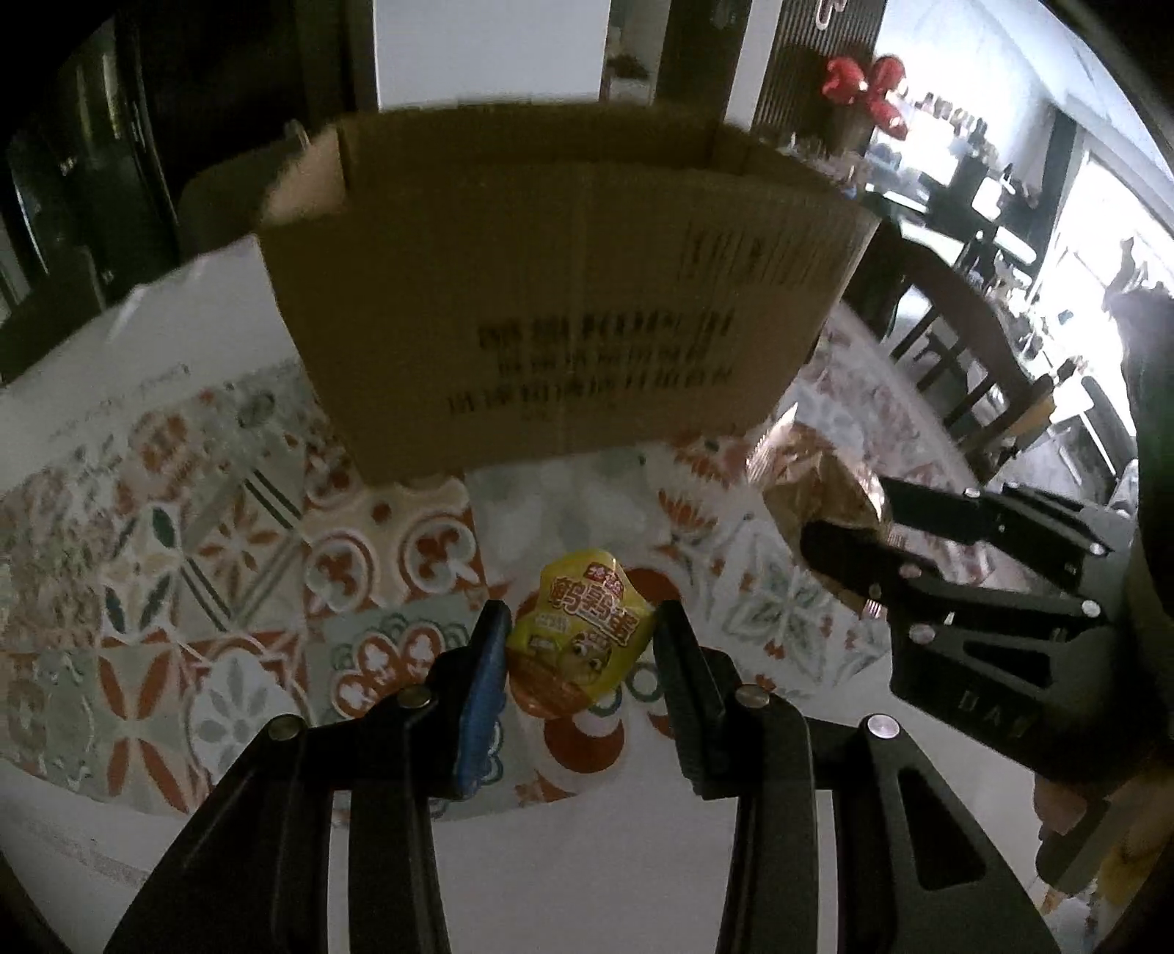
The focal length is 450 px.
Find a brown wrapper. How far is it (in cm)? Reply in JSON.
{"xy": [815, 470], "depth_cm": 14.8}
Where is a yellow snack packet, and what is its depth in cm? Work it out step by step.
Location: (583, 635)
Edges: (534, 700), (622, 567)
Size in pixels = √((622 − 534)² + (700 − 567)²) = 159 px
Physical size ≈ 4.3 cm
Depth = focal length × physical size / size in pixels = 450 × 4.3 / 159 = 12.2 cm
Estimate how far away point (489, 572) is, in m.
0.20
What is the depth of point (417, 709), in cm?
7.0
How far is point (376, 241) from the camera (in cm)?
10.5
